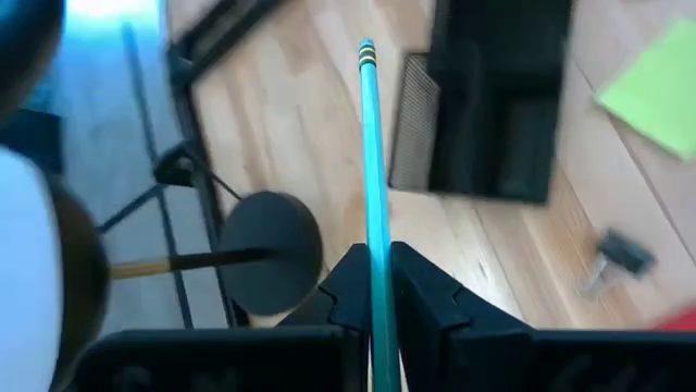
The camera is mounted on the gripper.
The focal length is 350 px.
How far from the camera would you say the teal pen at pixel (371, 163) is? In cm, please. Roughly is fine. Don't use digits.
Eleven centimetres.
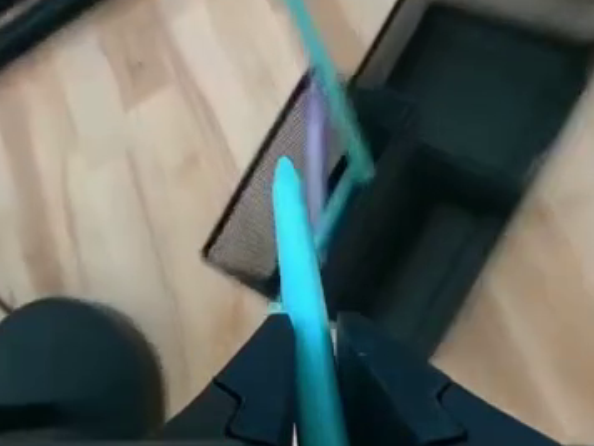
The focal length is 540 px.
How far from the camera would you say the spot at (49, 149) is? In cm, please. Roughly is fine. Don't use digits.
Forty-two centimetres.
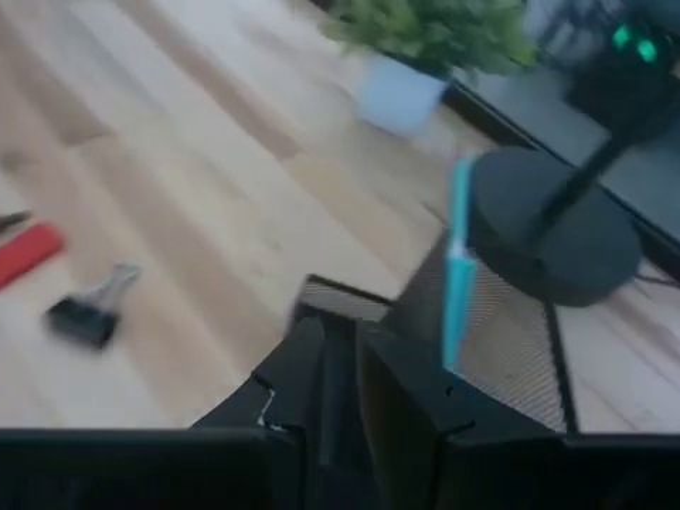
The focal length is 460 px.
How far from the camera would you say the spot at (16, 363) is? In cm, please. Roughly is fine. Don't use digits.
Twenty-two centimetres.
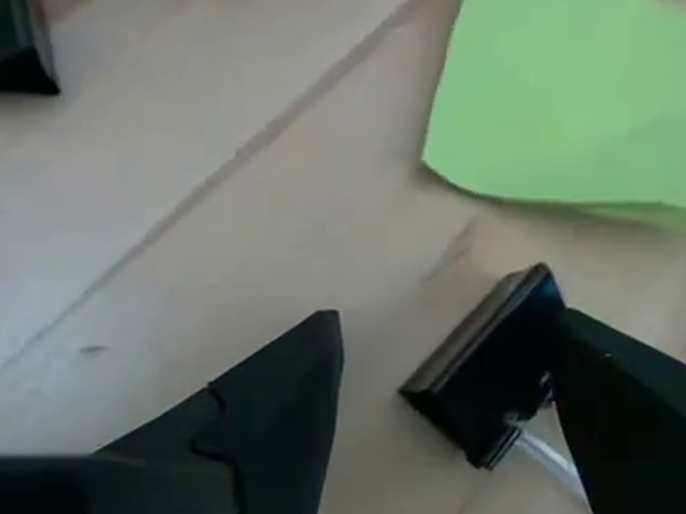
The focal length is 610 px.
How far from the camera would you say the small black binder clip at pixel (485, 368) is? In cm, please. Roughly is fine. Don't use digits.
Ten centimetres.
